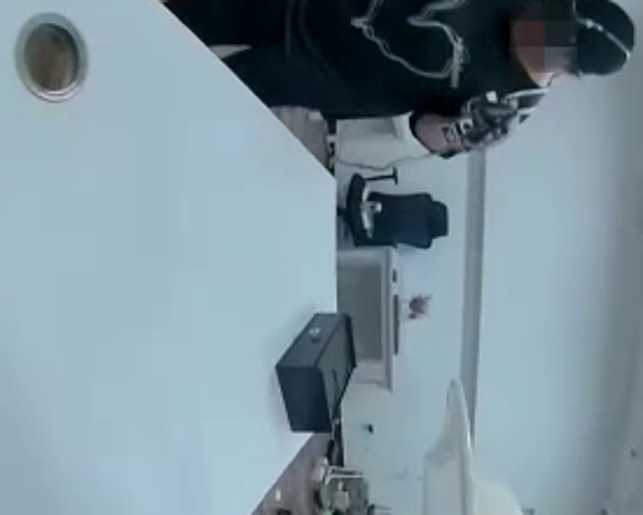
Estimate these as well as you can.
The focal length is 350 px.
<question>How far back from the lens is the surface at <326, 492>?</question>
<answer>2.73 m</answer>
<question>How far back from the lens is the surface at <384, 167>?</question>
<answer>3.36 m</answer>
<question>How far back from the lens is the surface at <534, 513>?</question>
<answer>2.51 m</answer>
